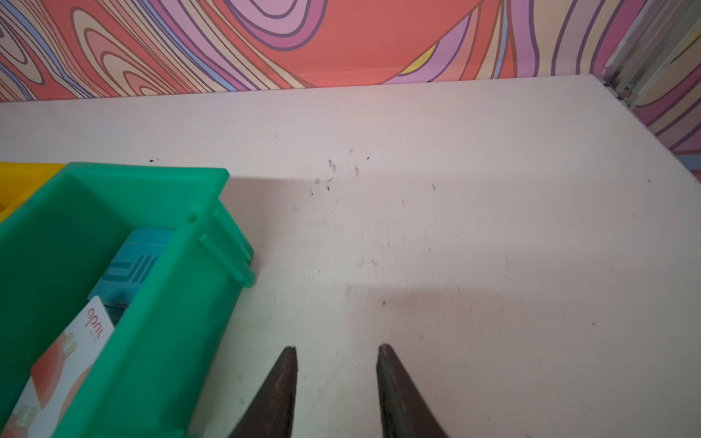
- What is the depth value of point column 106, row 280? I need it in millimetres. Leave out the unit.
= 172
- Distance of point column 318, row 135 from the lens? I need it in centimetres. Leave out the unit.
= 28.9
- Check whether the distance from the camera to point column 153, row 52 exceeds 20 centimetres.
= yes
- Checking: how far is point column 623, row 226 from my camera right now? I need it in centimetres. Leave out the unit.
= 18.1
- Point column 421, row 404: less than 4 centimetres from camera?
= no
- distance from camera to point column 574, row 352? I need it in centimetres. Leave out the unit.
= 14.0
